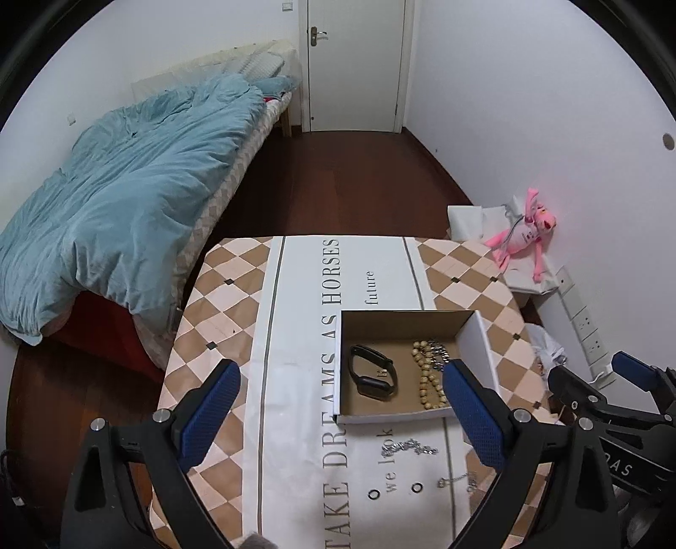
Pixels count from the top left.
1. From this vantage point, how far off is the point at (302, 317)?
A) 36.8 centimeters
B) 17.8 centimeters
A)
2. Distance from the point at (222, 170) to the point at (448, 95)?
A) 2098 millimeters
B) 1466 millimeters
B)
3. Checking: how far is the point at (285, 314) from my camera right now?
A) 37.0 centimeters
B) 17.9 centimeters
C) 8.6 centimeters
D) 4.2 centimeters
A)
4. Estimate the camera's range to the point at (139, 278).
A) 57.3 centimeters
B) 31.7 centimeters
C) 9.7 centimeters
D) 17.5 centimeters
B)
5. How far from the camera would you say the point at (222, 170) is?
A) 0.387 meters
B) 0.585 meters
B)
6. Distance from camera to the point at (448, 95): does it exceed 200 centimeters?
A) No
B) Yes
A)
